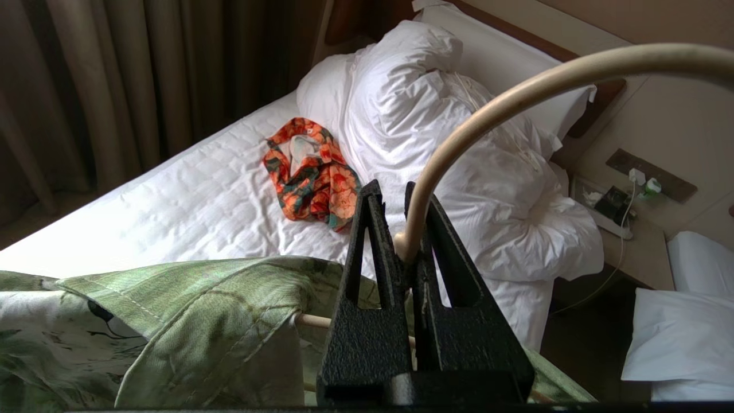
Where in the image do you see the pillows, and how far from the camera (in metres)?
(527, 65), 1.336 metres

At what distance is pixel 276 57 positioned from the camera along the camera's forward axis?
2.129m

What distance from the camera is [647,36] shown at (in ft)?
4.353

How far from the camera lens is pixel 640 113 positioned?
1.464m

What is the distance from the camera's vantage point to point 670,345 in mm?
1178

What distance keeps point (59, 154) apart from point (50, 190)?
0.554 feet

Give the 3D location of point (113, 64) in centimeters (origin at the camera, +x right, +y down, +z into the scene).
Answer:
(-102.0, -57.1, 146.6)

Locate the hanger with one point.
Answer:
[515, 97]

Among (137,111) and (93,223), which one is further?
(137,111)

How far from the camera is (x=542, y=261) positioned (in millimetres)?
1084

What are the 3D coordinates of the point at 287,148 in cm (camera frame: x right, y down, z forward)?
(-26.4, -19.3, 121.0)

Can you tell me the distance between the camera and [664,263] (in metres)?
1.541

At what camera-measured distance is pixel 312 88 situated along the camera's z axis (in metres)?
1.337

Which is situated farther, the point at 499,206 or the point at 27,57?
the point at 27,57

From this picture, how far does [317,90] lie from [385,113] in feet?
1.263

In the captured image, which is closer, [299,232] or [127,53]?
[299,232]

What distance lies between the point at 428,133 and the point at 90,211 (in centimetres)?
87.8

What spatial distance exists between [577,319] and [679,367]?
0.874 metres

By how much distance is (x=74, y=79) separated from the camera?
1.432 m
